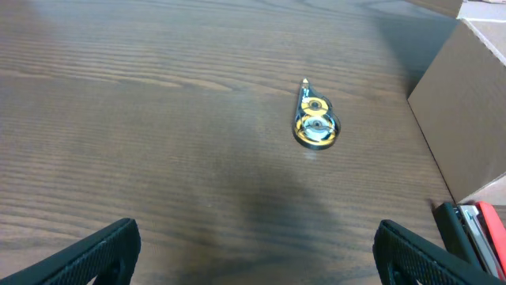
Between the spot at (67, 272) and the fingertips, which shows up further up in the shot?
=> the fingertips
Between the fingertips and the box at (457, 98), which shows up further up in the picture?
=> the box at (457, 98)
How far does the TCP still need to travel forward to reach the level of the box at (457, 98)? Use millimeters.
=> 147 millimeters
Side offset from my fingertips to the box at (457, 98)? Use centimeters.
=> 17.8 centimeters right
